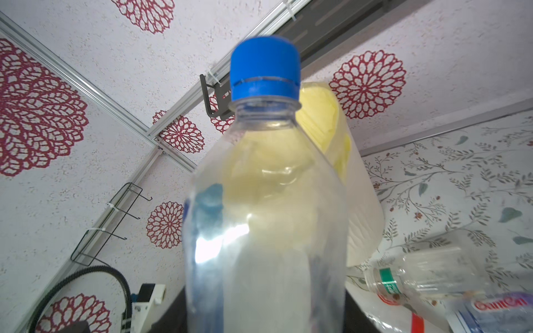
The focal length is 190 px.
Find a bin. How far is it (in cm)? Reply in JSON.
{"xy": [363, 207], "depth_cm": 32.2}
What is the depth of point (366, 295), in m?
0.319
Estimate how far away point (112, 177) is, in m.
0.648
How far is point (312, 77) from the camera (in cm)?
47.4
